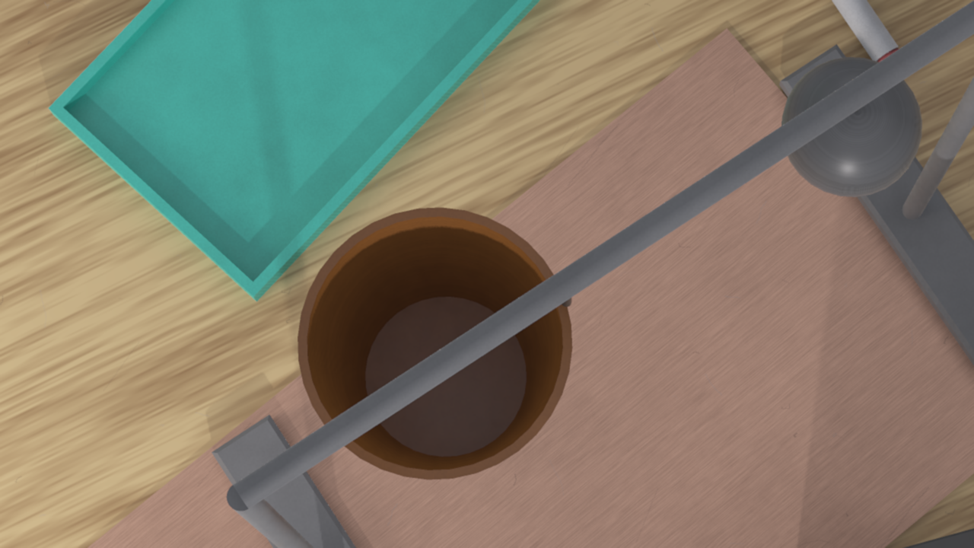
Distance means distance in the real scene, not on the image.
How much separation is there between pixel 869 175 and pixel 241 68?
46.7 cm

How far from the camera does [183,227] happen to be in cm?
138.6

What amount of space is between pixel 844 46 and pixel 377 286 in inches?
16.59

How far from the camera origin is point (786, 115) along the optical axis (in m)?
1.018

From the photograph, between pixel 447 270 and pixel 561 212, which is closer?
pixel 447 270

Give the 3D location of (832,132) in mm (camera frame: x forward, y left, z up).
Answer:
(1002, -110, 45)

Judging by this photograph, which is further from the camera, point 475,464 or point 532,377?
point 532,377

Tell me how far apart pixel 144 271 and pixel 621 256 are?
0.475 m

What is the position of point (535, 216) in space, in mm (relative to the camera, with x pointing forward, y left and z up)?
(1395, -21, 25)

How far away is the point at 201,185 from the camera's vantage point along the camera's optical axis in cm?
140.1

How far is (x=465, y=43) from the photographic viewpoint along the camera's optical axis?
140.8cm

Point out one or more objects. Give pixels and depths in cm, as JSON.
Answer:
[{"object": "cup", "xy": [415, 313], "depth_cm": 108.2}]

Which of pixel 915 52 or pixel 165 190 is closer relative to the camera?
pixel 915 52

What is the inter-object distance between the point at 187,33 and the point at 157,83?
26 mm

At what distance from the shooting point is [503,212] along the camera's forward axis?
1.396 m

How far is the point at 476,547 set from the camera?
1.372 m

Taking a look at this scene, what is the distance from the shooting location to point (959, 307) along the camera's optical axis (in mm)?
1371

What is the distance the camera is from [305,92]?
4.614ft
